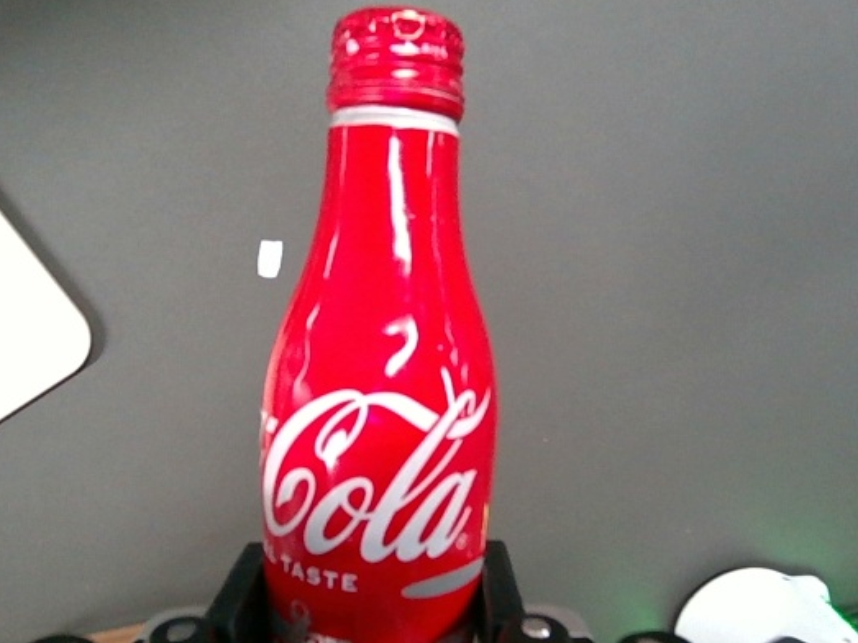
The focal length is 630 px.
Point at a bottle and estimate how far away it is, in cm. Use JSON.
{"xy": [378, 437], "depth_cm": 11.3}
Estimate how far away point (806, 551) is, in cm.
64.7
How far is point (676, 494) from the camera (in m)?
0.614
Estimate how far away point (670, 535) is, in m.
0.625
